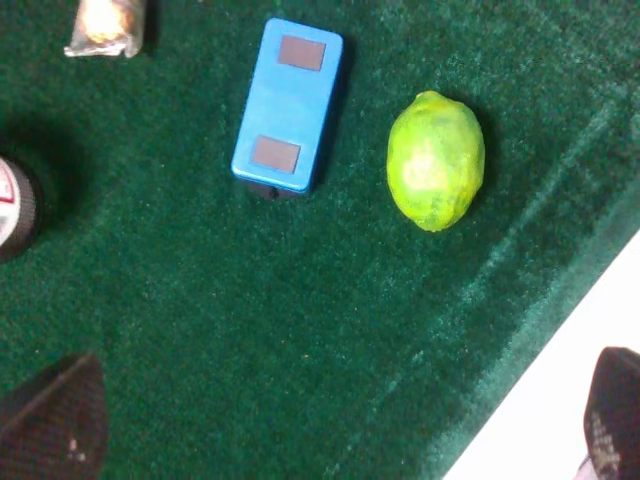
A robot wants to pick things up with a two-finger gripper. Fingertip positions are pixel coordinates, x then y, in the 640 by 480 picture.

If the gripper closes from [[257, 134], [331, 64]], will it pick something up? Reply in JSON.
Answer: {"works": false, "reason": "too_narrow"}

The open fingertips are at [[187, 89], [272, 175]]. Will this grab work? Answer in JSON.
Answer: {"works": false, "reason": "finger_hits_object"}

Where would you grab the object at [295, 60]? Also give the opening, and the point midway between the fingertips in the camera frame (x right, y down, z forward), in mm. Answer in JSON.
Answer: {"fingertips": [[238, 100], [344, 125]], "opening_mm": 78, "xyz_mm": [-20, -89, 434]}

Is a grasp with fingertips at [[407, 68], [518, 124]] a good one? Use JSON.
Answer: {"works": false, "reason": "slips"}

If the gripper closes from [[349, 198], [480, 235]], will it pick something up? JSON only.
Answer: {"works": false, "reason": "slips"}

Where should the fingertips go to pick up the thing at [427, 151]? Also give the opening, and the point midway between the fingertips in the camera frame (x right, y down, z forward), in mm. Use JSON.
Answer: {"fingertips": [[379, 120], [483, 207]], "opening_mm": 90, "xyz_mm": [75, -49, 406]}

